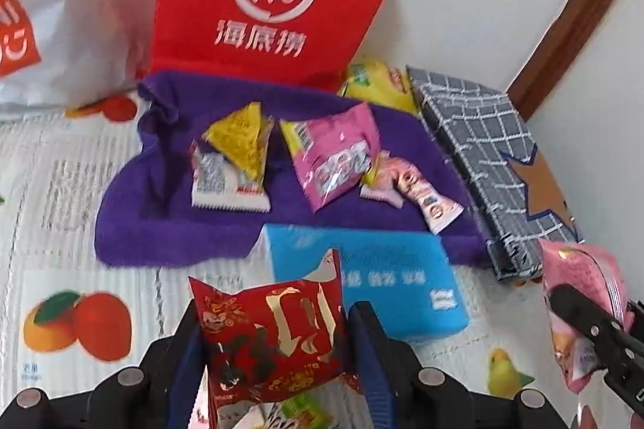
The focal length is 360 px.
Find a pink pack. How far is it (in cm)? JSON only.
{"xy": [332, 150], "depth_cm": 32.2}
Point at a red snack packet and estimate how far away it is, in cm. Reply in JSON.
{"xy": [274, 340], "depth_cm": 10.0}
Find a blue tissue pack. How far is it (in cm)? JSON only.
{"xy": [402, 272], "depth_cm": 24.1}
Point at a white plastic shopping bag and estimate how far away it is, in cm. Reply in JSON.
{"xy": [7, 22], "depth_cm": 20.6}
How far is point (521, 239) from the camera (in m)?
0.353
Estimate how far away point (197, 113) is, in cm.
36.6
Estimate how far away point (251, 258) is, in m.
0.264
